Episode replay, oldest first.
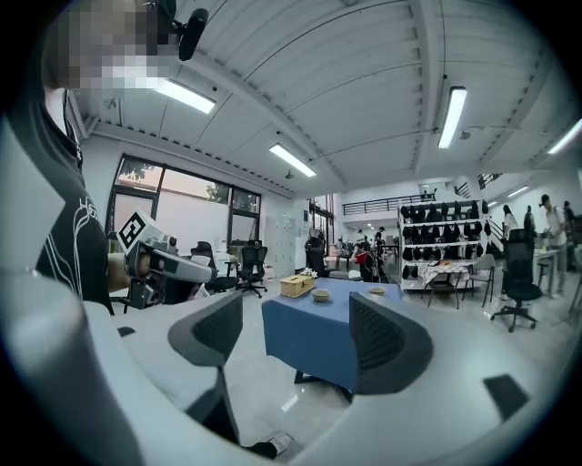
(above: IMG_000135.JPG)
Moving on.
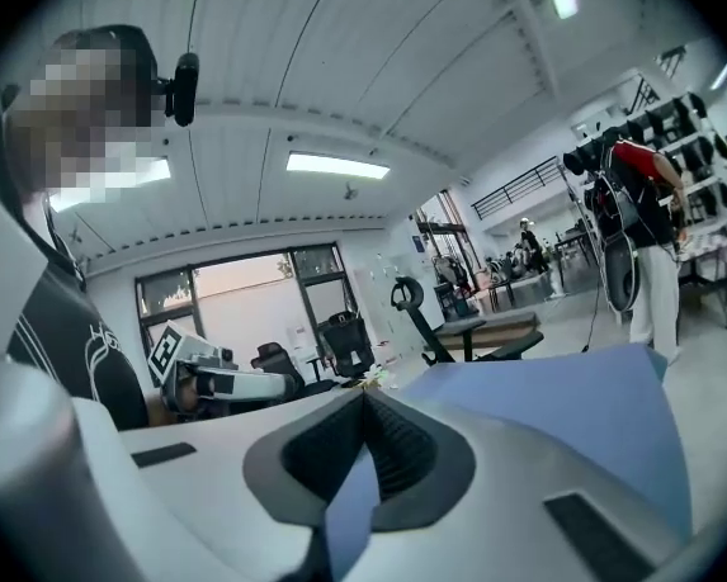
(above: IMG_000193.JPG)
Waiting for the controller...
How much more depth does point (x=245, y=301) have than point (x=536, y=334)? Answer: The camera's distance to point (x=245, y=301) is greater than its distance to point (x=536, y=334) by 2.29 m.
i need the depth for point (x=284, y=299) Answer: The camera sees point (x=284, y=299) at a depth of 3.23 m.
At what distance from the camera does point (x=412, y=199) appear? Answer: Point (x=412, y=199) is at a depth of 3.58 m.
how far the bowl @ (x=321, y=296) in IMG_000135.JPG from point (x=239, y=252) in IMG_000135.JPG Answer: Point (x=239, y=252) in IMG_000135.JPG lies at a distance from the bowl @ (x=321, y=296) in IMG_000135.JPG of about 3.27 m.
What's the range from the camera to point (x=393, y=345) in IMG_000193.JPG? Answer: Point (x=393, y=345) in IMG_000193.JPG has a depth from the camera of 3.09 m.
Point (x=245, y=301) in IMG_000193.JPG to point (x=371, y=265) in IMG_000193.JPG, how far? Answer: The real-world distance between point (x=245, y=301) in IMG_000193.JPG and point (x=371, y=265) in IMG_000193.JPG is approximately 2.23 m.
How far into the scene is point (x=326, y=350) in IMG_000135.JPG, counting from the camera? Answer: Measured from the camera, point (x=326, y=350) in IMG_000135.JPG is 0.53 m away.
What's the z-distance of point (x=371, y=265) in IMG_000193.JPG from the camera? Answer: Point (x=371, y=265) in IMG_000193.JPG sits 3.31 m from the camera.
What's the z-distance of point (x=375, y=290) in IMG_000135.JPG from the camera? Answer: From where the picture was taken, point (x=375, y=290) in IMG_000135.JPG is about 0.78 m away.
